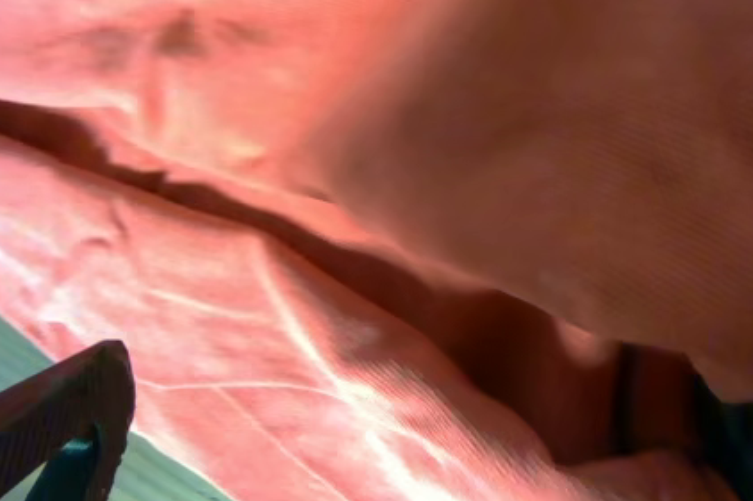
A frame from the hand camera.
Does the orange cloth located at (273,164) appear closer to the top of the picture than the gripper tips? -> Yes.
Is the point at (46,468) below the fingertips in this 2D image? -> Yes.
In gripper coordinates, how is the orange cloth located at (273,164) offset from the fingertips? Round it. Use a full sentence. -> Along the gripper's own axes, the orange cloth is offset from the fingertips by 3 centimetres to the left, 3 centimetres up and 3 centimetres forward.
